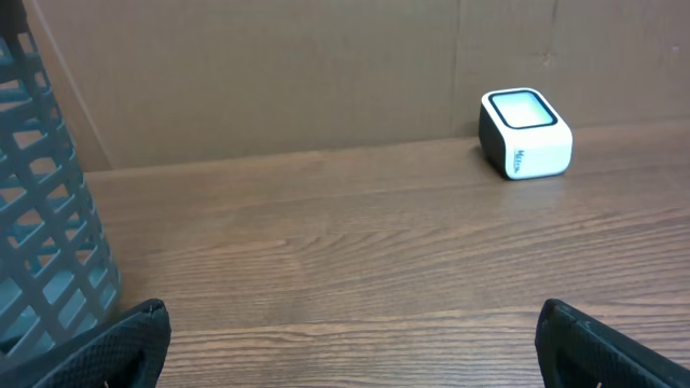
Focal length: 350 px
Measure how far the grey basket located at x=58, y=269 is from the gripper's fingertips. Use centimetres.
23.4
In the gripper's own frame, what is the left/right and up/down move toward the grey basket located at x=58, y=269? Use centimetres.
19.1 to the left and 7.3 down
